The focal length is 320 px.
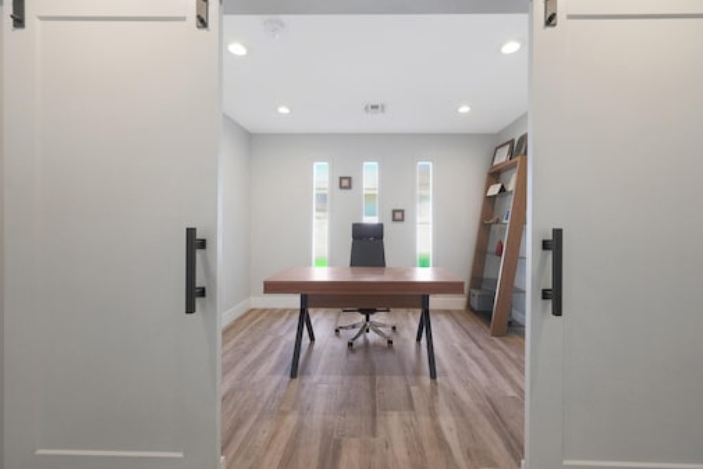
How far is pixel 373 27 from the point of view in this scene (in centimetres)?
209

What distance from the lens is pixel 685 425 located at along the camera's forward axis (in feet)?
3.61

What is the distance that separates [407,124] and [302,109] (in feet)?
4.47

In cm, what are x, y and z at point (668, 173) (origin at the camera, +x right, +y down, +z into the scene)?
(116, -22, 109)

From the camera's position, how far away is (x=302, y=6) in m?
1.34

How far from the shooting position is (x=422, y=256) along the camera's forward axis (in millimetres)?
4667

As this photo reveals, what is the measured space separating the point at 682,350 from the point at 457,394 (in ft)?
4.51

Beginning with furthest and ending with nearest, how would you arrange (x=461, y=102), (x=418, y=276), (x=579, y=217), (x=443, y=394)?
1. (x=461, y=102)
2. (x=418, y=276)
3. (x=443, y=394)
4. (x=579, y=217)

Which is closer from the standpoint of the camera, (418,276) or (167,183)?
(167,183)

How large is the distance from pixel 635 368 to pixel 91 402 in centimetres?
202

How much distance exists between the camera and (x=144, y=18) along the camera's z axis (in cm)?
123

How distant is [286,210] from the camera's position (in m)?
4.79

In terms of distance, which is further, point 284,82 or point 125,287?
point 284,82

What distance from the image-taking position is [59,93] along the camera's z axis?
1277 millimetres

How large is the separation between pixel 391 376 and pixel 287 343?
1280 mm

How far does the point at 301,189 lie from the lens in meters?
4.75

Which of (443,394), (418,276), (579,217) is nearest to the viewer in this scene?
(579,217)

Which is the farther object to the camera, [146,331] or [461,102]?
[461,102]

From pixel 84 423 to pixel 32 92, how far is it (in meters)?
1.25

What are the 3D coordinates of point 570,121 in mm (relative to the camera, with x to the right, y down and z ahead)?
(804, -414, 1117)

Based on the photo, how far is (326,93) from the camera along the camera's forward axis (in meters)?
3.24

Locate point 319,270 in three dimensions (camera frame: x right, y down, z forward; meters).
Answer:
(-0.27, 0.32, 2.91)

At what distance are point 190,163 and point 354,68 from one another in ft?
6.34
